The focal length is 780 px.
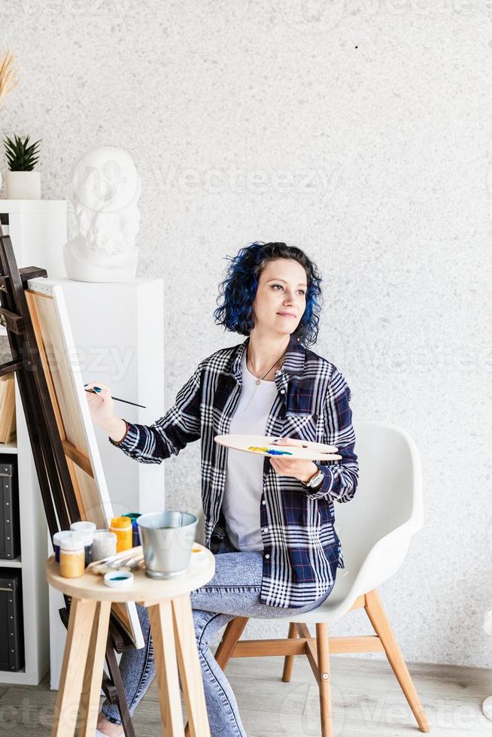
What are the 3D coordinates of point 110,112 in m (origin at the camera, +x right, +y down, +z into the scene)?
(-0.45, -0.84, 2.58)

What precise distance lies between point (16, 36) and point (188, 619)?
2040 mm

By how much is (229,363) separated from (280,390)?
200 millimetres

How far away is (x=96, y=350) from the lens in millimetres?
2219

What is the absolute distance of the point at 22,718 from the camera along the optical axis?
233 cm

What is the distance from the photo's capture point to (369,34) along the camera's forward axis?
242 centimetres

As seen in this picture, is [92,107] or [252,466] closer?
[252,466]

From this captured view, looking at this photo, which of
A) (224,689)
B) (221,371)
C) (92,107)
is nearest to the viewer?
(224,689)

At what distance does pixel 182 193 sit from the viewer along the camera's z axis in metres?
2.58

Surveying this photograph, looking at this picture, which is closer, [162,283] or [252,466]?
[252,466]

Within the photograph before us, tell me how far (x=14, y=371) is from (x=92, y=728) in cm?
74

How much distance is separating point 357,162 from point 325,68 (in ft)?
1.01

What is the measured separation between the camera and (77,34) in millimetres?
2559

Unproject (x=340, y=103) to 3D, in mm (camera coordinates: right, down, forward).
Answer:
(297, -835, 2461)

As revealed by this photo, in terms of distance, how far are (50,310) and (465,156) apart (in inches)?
58.8

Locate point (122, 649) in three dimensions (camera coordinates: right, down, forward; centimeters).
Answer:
(-26, 59, 164)

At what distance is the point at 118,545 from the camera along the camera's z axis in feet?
5.02

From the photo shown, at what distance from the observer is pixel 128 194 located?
7.23ft

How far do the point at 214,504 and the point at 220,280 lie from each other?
815 mm

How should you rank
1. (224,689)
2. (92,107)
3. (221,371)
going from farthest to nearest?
(92,107) → (221,371) → (224,689)

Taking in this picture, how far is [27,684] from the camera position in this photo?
2.53 meters

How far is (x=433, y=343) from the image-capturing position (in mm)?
2531
